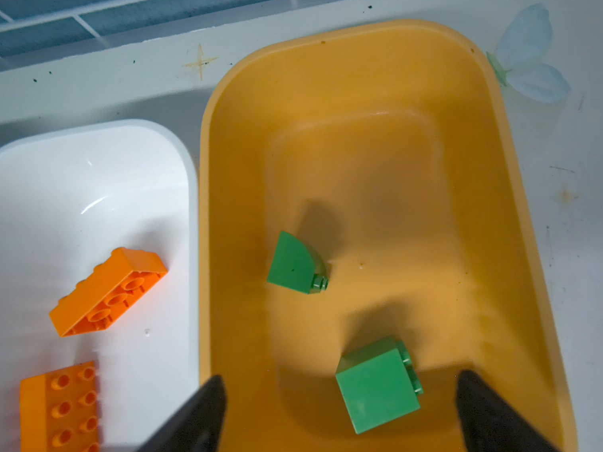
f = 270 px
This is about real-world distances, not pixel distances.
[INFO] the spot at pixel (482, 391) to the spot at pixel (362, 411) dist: 89 millimeters
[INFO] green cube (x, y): (378, 384)
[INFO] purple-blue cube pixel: no purple-blue cube visible
